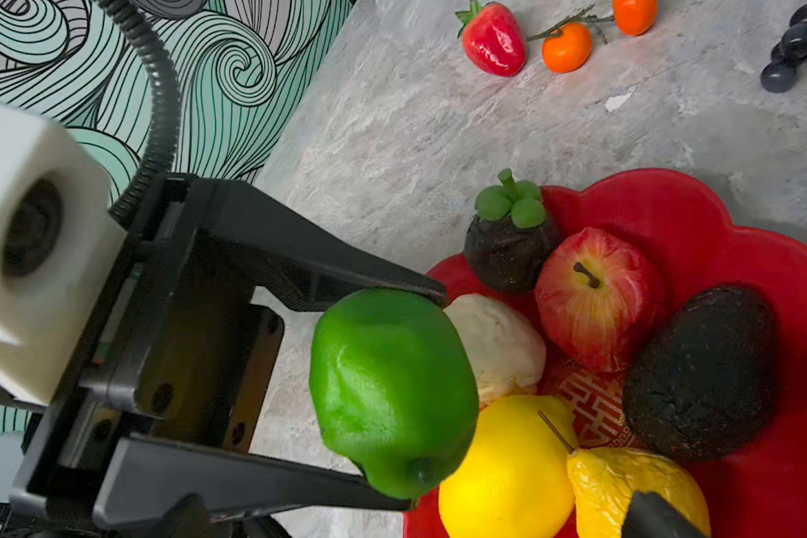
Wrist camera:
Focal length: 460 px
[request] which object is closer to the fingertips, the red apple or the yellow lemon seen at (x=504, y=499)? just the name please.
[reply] yellow lemon
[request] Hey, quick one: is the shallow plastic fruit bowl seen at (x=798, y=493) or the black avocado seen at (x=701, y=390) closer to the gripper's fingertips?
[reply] black avocado
